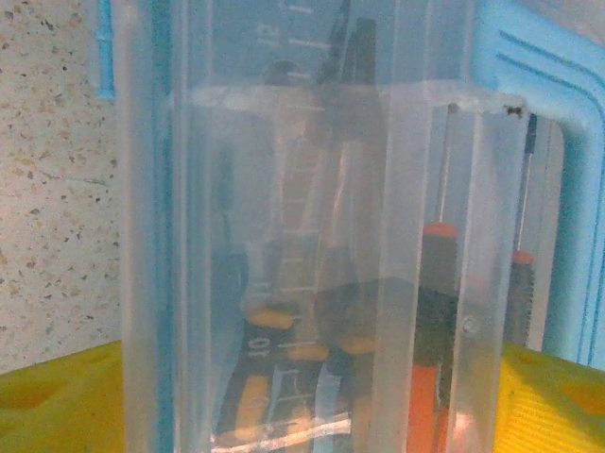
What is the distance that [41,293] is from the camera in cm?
15.9

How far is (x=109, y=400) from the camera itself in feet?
0.234

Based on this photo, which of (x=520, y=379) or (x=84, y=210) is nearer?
(x=520, y=379)

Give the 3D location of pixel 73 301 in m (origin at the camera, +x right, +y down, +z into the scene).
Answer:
(-0.103, 0.034, 0.164)

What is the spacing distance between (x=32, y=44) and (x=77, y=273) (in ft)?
0.315

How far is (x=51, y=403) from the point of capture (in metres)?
0.061

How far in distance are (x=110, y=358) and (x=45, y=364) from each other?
0.012 metres

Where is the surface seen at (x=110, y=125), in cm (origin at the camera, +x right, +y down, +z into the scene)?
(-8.4, -4.4, 15.9)

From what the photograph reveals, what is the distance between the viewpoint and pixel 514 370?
0.236 ft

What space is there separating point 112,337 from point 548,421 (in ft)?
0.562

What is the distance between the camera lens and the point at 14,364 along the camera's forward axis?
6.29 inches

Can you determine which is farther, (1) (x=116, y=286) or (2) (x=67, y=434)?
(1) (x=116, y=286)

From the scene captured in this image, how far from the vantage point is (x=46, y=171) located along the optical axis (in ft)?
0.506

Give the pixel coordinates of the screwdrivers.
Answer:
(440,284)

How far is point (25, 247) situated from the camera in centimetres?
15.6

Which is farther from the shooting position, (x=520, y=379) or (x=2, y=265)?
(x=2, y=265)

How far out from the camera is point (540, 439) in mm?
62
